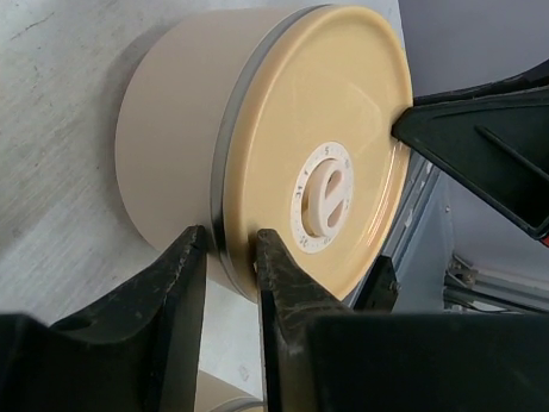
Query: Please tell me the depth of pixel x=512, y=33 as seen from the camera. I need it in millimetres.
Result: It's about 437 mm away.
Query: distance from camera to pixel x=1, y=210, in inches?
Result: It's 6.0 in away.
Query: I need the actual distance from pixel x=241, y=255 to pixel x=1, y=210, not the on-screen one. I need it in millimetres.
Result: Around 83 mm, point to point.
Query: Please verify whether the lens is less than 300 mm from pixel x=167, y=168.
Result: yes
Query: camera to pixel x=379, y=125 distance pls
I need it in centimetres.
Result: I'd say 20.0 cm.
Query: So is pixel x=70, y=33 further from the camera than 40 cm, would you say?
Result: no
